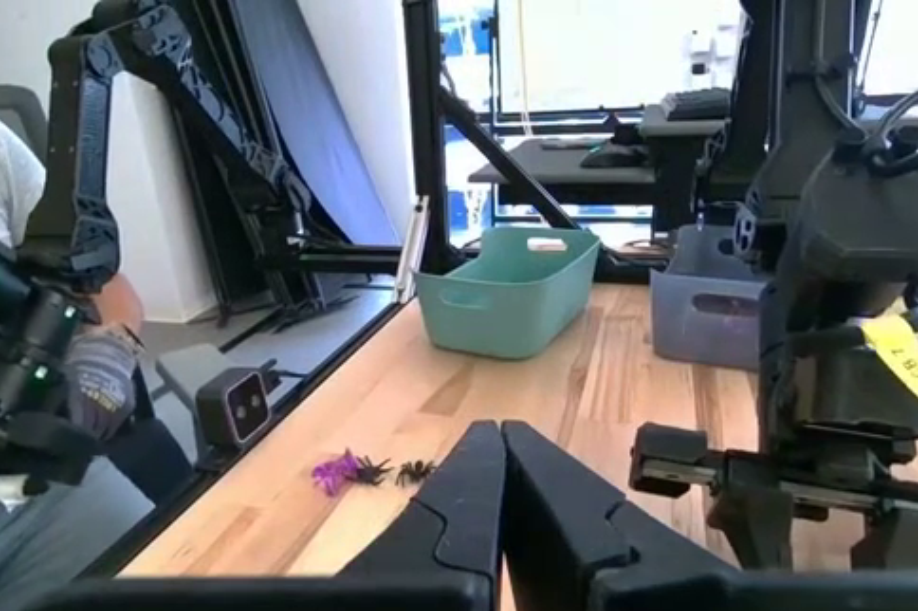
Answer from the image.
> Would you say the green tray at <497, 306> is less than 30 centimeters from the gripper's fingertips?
nope
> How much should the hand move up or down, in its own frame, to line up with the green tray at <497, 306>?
down: 10.5 centimeters
